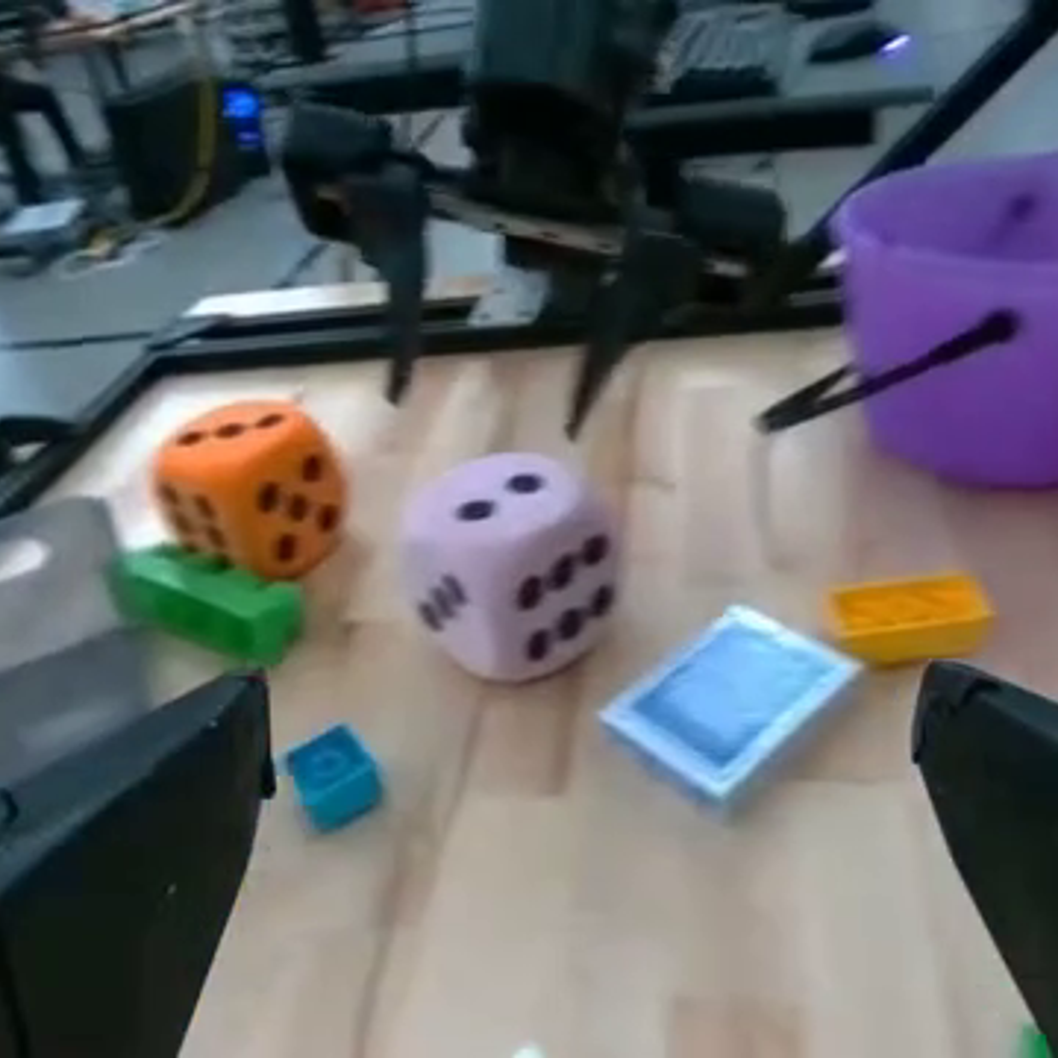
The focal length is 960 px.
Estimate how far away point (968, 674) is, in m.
0.101
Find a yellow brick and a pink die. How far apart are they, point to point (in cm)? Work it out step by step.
Yellow brick: at (915, 615), depth ≈ 41.1 cm
Pink die: at (512, 568), depth ≈ 40.4 cm
Difference across the image ≈ 17.6 cm
Depth difference = 41.1 − 40.4 = 0.7 cm
Total distance = √(difference across the image² + depth difference²) = √(17.6² + 0.7²) = 17.6 cm
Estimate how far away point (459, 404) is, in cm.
68.8
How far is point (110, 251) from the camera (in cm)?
428.7
